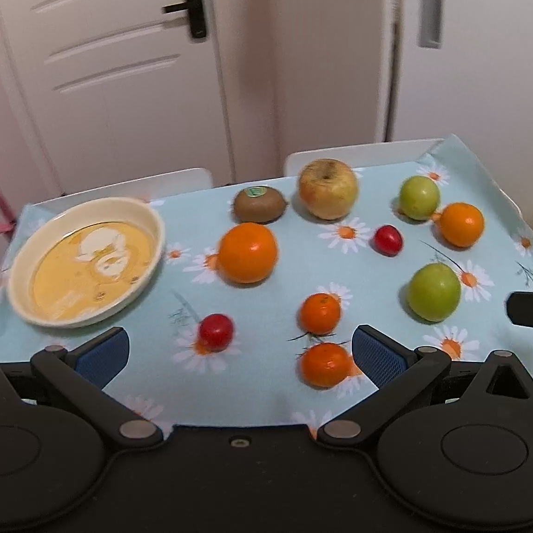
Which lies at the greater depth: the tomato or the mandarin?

The tomato.

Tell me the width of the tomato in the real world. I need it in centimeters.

3.2 cm.

